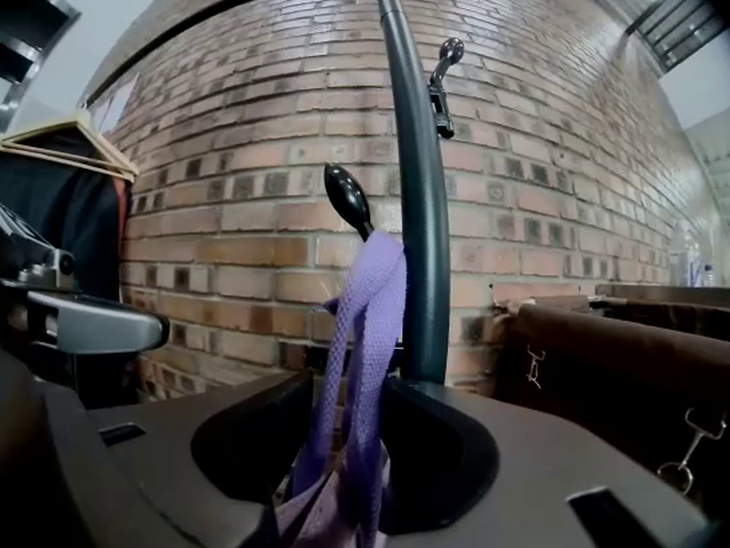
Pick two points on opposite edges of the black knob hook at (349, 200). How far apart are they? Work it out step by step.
Physical size ≈ 1.9 cm
Opposite edges: (334, 208), (364, 193)
Size in the image = √((364 − 334)² + (208 − 193)²) = 34 px
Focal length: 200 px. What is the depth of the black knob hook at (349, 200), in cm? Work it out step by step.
Depth = focal length × physical size ÷ size in the image = 200 × 1.9 ÷ 34 = 11.2 cm
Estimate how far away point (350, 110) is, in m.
0.332
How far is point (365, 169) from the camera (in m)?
0.330
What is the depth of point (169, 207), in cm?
36.2
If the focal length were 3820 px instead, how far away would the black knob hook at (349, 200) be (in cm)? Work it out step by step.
Depth = focal length × physical size ÷ size in the image = 3820 × 1.9 ÷ 34 = 213.5 cm
